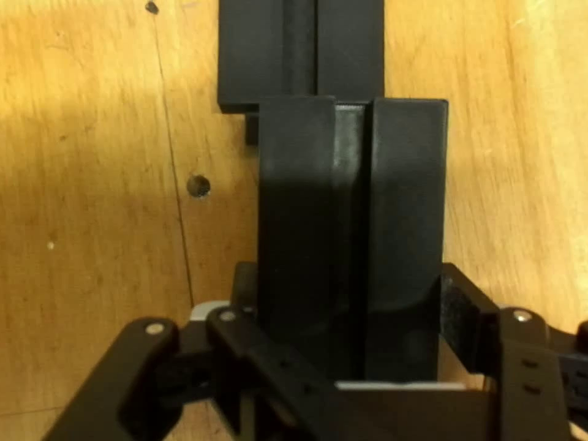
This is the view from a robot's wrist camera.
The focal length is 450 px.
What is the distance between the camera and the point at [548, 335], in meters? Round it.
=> The camera is 0.12 m from the point at [548, 335].
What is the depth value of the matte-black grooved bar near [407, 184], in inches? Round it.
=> I'd say 6 in.
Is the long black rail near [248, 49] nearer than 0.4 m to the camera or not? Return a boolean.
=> true
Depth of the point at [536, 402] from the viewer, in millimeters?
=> Estimated at 86 mm.
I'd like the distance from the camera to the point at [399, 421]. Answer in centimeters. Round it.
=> The point at [399, 421] sits about 9 cm away.
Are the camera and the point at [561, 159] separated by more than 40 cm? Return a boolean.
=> false
